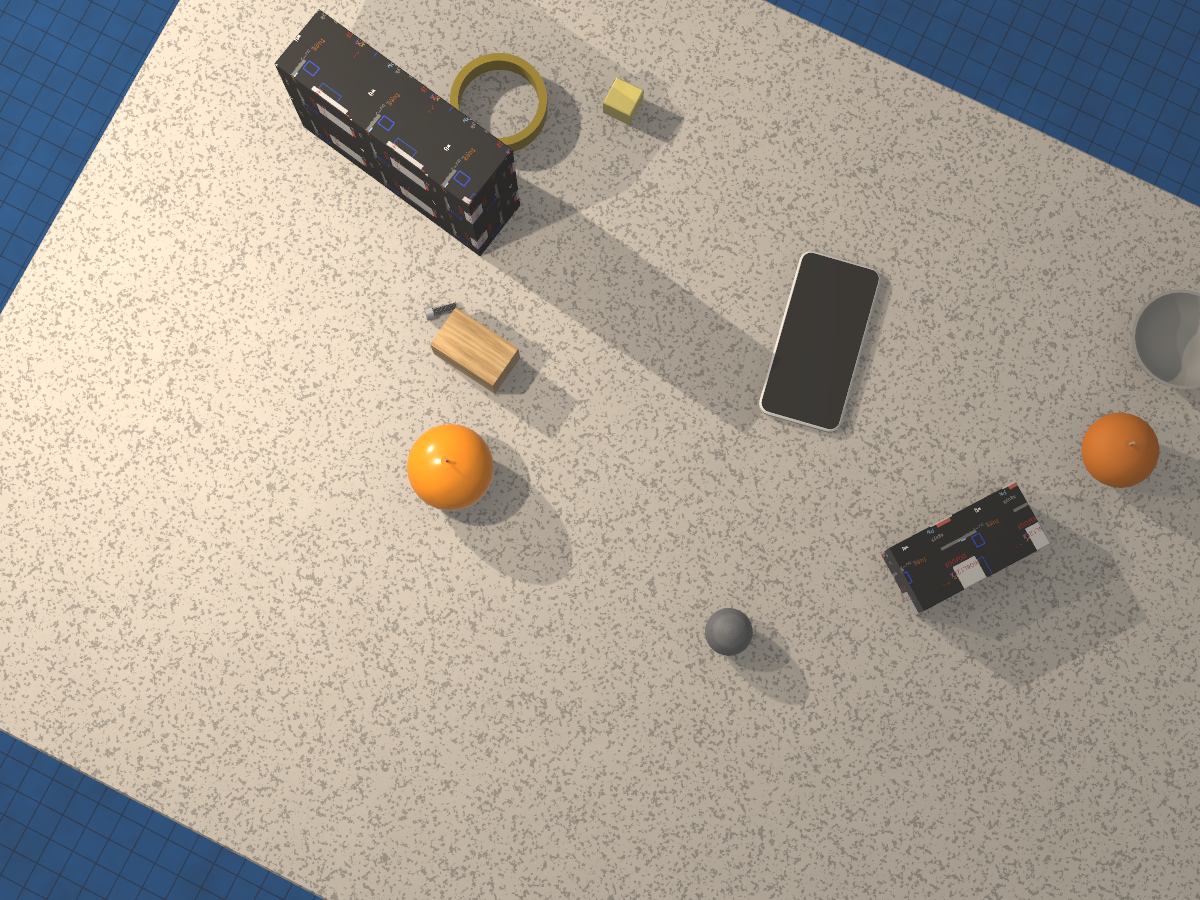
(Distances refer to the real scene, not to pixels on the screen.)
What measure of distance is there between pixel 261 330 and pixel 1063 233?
2.483ft

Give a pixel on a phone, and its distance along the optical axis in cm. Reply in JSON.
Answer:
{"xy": [819, 341], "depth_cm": 170.3}

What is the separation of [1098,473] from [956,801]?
0.320 m

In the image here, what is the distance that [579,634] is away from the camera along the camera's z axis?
5.468 ft

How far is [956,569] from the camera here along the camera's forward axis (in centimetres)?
162.6

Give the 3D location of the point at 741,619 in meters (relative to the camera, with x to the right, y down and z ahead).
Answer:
(0.126, 0.150, 1.632)

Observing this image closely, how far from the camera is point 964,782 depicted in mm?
1646

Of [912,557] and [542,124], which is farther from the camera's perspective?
[542,124]

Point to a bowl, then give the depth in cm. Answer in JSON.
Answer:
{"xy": [1170, 338], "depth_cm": 170.9}

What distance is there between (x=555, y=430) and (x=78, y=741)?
512mm

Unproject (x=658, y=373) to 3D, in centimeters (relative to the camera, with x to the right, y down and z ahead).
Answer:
(5.4, -7.1, 170.6)

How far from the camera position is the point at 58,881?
248.7 cm

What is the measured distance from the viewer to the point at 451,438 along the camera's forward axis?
1.627 m

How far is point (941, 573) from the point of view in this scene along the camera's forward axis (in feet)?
5.333

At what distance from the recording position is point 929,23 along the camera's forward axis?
2.689 meters

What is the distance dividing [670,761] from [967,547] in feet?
1.071

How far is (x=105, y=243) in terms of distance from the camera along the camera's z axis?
67.88 inches
